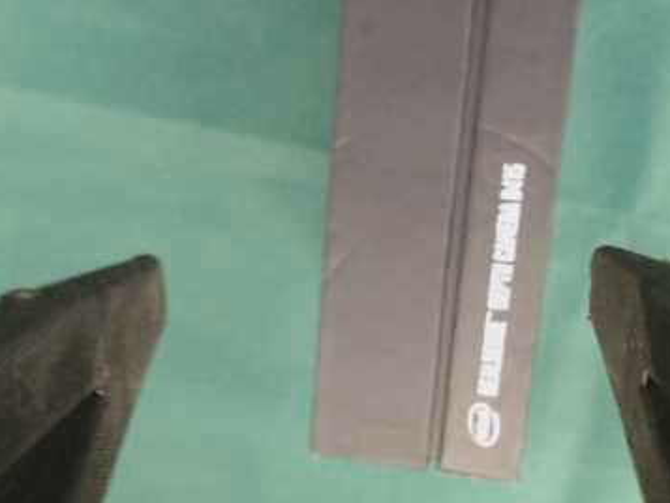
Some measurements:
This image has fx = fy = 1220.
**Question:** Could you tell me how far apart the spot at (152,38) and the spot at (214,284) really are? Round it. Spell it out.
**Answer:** eight centimetres

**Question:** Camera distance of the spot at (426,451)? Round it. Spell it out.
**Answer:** thirty centimetres

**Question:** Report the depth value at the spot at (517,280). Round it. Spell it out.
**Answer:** twenty-eight centimetres

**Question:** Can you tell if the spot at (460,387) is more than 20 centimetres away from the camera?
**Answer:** yes

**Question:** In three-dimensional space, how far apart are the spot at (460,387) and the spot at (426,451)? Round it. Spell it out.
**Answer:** two centimetres

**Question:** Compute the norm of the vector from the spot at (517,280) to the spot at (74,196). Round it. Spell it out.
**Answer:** seventeen centimetres

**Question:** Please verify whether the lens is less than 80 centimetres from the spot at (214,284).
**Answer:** yes

